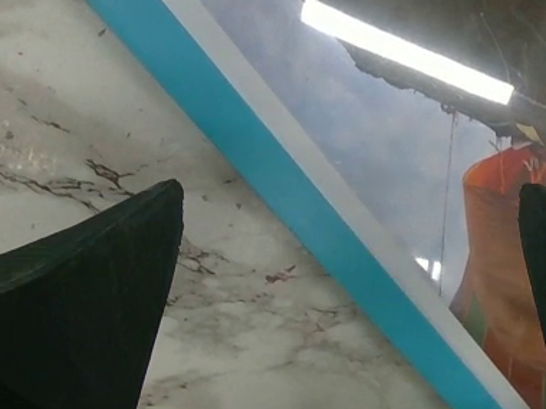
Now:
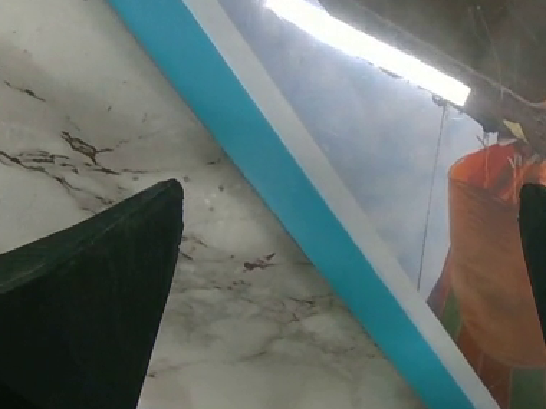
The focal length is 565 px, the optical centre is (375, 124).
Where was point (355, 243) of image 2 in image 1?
[372, 252]
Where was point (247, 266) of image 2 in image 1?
[269, 279]
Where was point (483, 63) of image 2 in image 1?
[491, 69]
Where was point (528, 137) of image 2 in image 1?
[543, 139]
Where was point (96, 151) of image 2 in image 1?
[119, 176]
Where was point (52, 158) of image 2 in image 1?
[79, 184]
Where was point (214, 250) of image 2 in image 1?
[236, 265]
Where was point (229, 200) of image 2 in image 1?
[247, 216]
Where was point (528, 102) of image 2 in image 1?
[540, 104]
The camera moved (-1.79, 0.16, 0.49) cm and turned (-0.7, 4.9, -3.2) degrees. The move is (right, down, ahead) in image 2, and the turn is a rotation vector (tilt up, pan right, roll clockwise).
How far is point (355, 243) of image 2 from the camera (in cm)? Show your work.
Same point in image 1: (372, 252)
Lens distortion: small
With the camera's turn undone = (372, 252) rotated by (0.7, -4.9, 3.2) degrees = (317, 244)
Shift in x = 317 - 355 = -38 px
Pixels from centre = 317 - 375 = -58 px
Depth = (focal length * move right - pixels from centre * move ahead) / shift = (565 * (-1.79) - (-58) * 0.49) / (-38) = (-1011.35 - (-28.42)) / (-38) = -982.93 / (-38) = 25.9 cm
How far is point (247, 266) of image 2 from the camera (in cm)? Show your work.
Same point in image 1: (269, 279)
Lens distortion: small
With the camera's turn undone = (269, 279) rotated by (0.7, -4.9, 3.2) degrees = (210, 267)
Shift in x = 210 - 247 = -37 px
Pixels from centre = 210 - 375 = -165 px
Depth = (focal length * move right - pixels from centre * move ahead) / shift = (565 * (-1.79) - (-165) * 0.49) / (-37) = (-1011.35 - (-80.85)) / (-37) = -930.5 / (-37) = 25.1 cm
